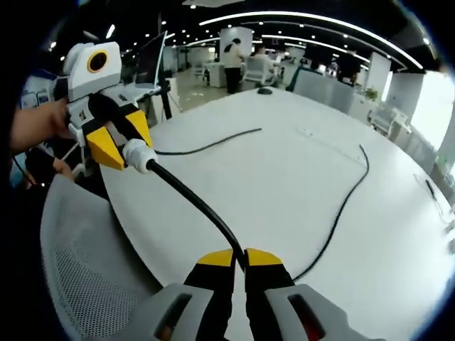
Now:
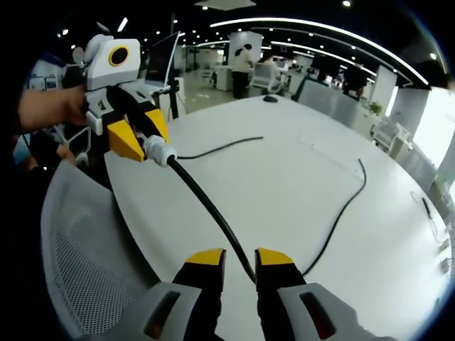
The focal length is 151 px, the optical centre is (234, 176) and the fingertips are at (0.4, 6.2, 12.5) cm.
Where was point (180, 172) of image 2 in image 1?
[164, 175]
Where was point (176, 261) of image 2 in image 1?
[177, 265]
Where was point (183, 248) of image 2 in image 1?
[185, 252]
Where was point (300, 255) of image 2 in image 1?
[304, 248]
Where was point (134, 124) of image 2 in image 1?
[117, 129]
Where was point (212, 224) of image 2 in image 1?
[210, 224]
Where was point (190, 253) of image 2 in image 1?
[199, 255]
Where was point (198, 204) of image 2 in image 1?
[190, 206]
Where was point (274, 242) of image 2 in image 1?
[276, 238]
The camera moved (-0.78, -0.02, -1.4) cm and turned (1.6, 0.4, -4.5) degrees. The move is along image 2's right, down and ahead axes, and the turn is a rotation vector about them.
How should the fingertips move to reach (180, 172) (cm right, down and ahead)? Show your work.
In image 1: (164, 175)
Lens distortion: too large to triangulate
Depth ~ 10.8 cm
Right of the camera = (x - centre x) * depth / focal length = (180 - 234) * 10.8 / 151 = -3.9 cm
Down from the camera = (y - centre y) * depth / focal length = (172 - 176) * 10.8 / 151 = -0.3 cm
From the fingertips = (right, down, depth) - fingertips = (-3.9, -0.3, 10.8) - (0.4, 6.2, 12.5) = (-4.3, -6.5, -1.7) cm
Between the fingers? no
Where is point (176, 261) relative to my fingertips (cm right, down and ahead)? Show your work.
In image 1: (177, 265)
Lens distortion: too large to triangulate
Depth ~ 20.9 cm
Right of the camera ~ -9.6 cm
Down from the camera ~ 14.1 cm
From the fingertips = (right, down, depth) - fingertips = (-9.6, 14.1, 20.9) - (0.4, 6.2, 12.5) = (-10.0, 7.9, 8.4) cm
Between the fingers? no
